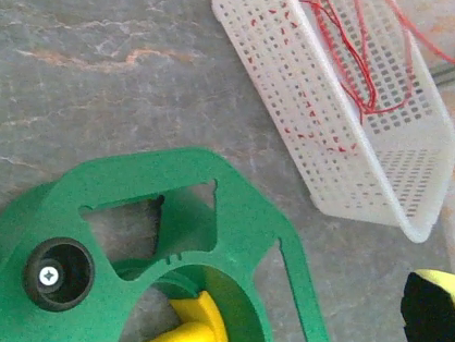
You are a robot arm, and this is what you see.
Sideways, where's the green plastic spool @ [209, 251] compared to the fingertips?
right 0.013 m

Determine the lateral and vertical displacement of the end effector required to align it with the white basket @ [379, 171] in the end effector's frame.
right 0.169 m, down 0.123 m

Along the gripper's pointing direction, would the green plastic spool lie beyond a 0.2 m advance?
nope

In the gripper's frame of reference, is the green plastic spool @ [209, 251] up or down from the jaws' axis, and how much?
down 0.112 m

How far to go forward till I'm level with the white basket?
about 0.262 m

